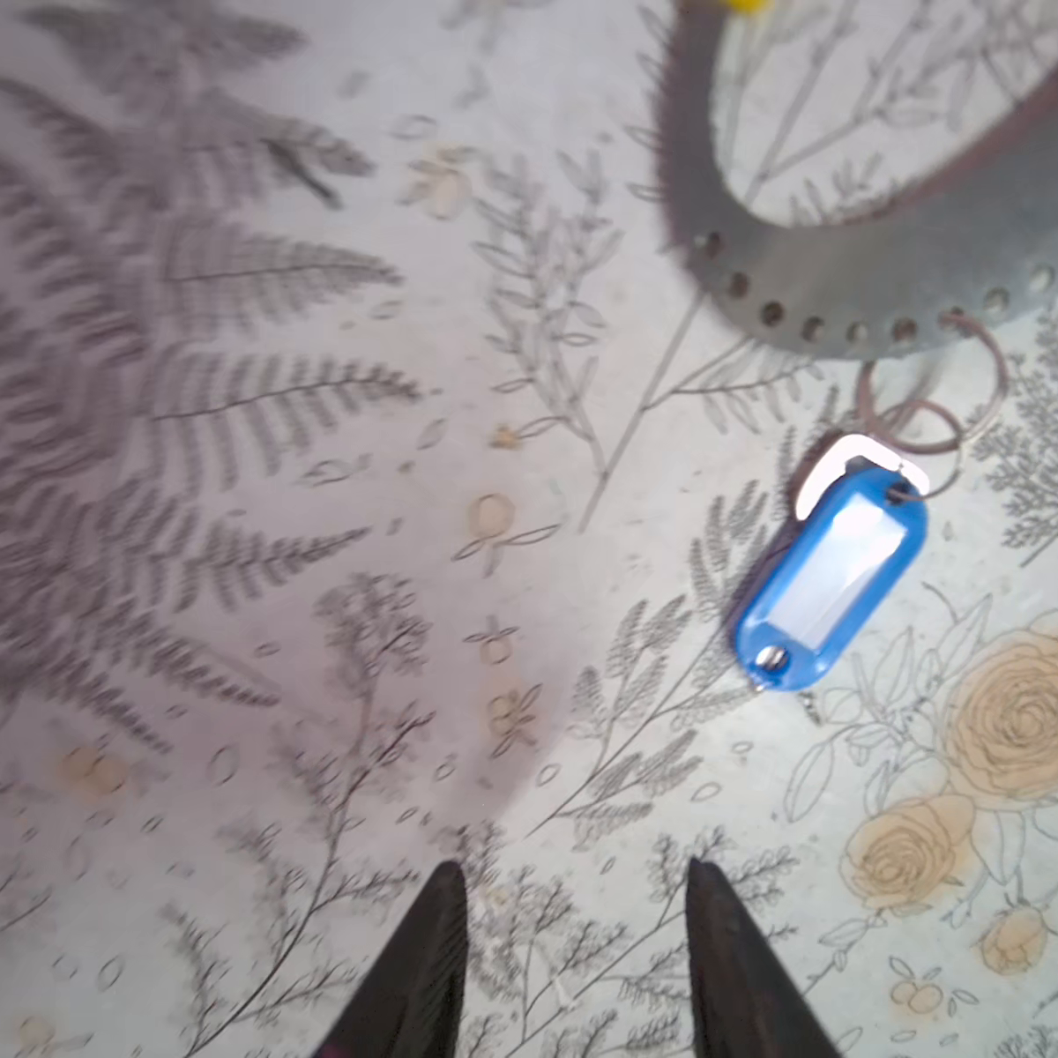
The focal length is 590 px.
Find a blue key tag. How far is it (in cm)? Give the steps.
Location: (861, 538)
Endpoints: (751, 677), (902, 456)
Span in the image = √((902 − 751)² + (677 − 456)²) = 268 px
Physical span ≈ 5.2 cm
Depth = focal length × physical span / span in the image = 590 × 5.2 / 268 = 11.4 cm
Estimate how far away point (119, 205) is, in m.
0.108
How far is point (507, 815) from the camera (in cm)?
13.9
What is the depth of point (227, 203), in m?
0.108
